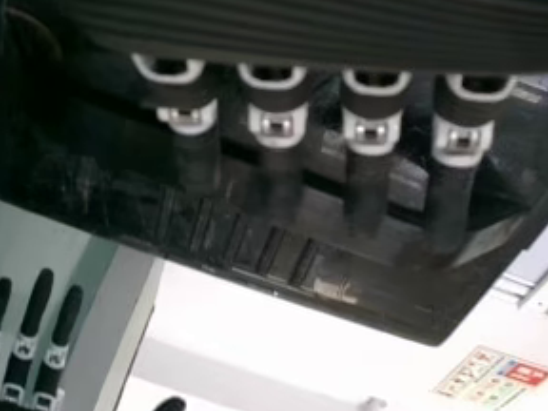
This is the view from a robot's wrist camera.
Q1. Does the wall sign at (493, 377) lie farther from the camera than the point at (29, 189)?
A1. yes

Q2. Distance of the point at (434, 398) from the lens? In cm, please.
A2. ~107.8 cm

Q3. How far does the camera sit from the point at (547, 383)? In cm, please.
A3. ~100.1 cm

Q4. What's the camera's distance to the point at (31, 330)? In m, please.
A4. ~0.399 m

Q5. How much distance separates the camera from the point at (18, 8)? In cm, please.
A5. ~27.1 cm

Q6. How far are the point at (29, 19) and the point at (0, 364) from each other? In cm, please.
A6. ~20.8 cm

